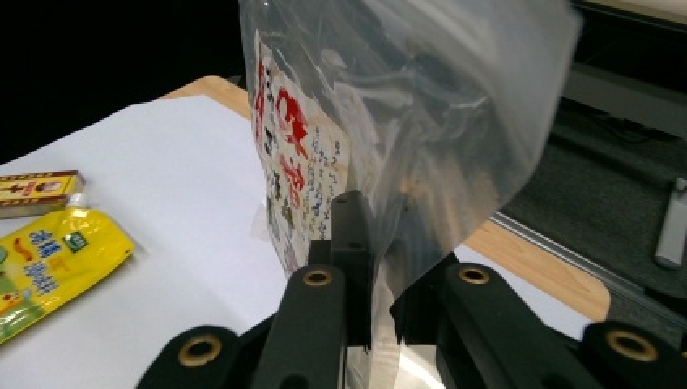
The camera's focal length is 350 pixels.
Question: Estimate the real-world distance between the point at column 668, row 235 and the point at column 88, row 243. Measure in feet. A rough figure will do.
Answer: about 6 feet

Question: What's the spatial distance between the point at column 655, row 305 and the point at column 554, row 140? Measure in feet. A rough figure will do.
Answer: about 3 feet

Question: Distance of the point at column 647, row 133 from the lens? Measure in feet. A rough figure will do.
Answer: about 5 feet

Question: the depth at the point at column 554, row 140? Measure in feet. A rough figure will do.
Answer: about 5 feet

Question: How much is the distance from the point at column 663, row 307 to the point at column 647, row 133? Measure in feet. A rough figure will do.
Answer: about 3 feet

Question: what is distance of the point at column 655, row 305 to the camera
Measure in feet. A rough figure will do.
Answer: about 4 feet

Question: How far from the camera would you say the point at column 668, row 235 is? Measure in feet. A rough figure will do.
Answer: about 4 feet

